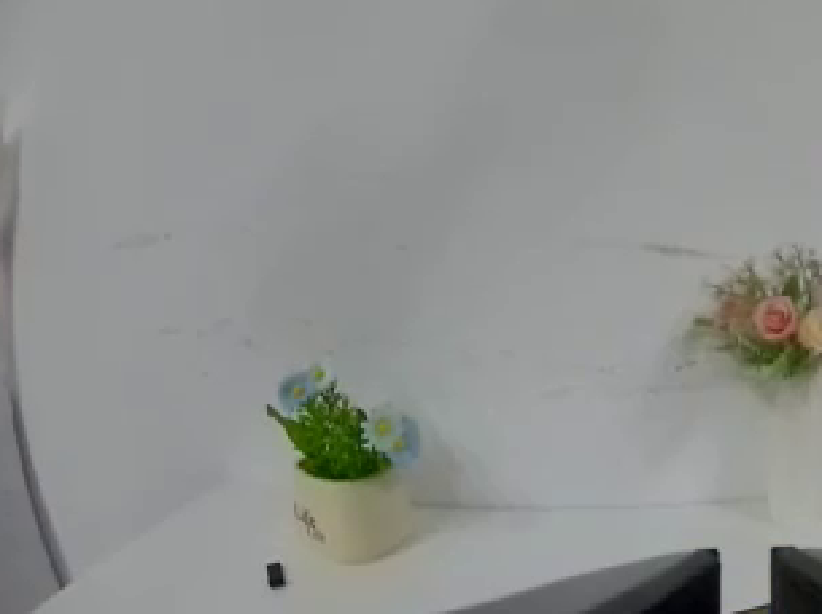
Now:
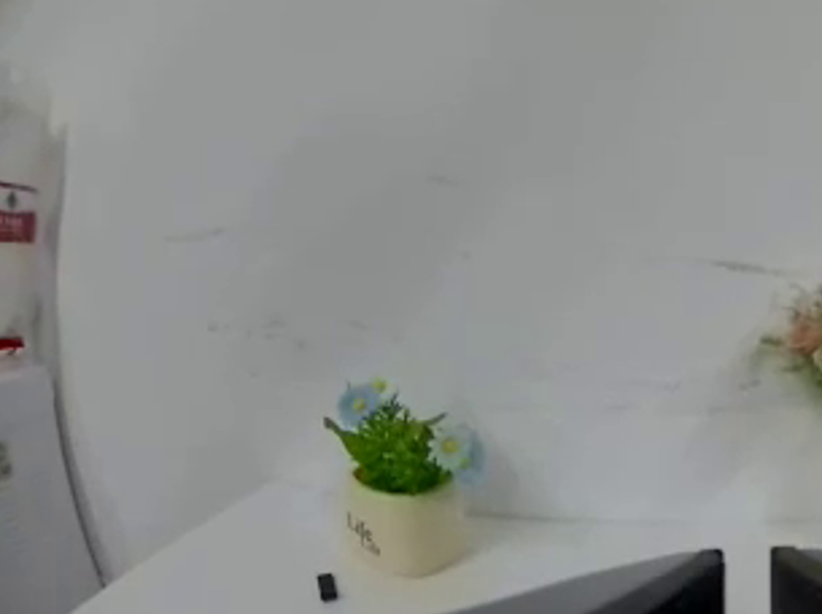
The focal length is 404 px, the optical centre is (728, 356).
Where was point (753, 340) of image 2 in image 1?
[686, 322]
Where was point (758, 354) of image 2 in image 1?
[691, 335]
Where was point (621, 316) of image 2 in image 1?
[554, 302]
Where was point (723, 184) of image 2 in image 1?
[652, 171]
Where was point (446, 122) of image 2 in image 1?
[383, 120]
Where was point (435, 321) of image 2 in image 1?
[375, 314]
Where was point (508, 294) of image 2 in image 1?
[444, 285]
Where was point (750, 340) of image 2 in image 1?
[683, 322]
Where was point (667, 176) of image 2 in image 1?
[596, 165]
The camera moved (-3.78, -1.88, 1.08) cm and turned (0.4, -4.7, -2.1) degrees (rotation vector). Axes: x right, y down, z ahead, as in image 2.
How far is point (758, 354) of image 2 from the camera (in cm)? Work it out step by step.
Match in image 1: (691, 335)
Lens distortion: small
Without the rotation = (691, 335) rotated by (-0.4, 4.7, 2.1) degrees = (725, 337)
Disparity in x = 725 - 758 = -33 px
Pixels from centre = 725 - 728 = -3 px
Depth = (focal length · move right - pixels from centre · move ahead) / disparity = (404 · (-3.78) - (-3) · 1.08) / (-33) = (-1527.12 - (-3.24)) / (-33) = -1523.88 / (-33) = 46.2 cm
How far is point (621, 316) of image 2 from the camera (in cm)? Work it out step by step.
Match in image 1: (554, 302)
Lens distortion: too large to triangulate
Depth ≈ 41.8 cm
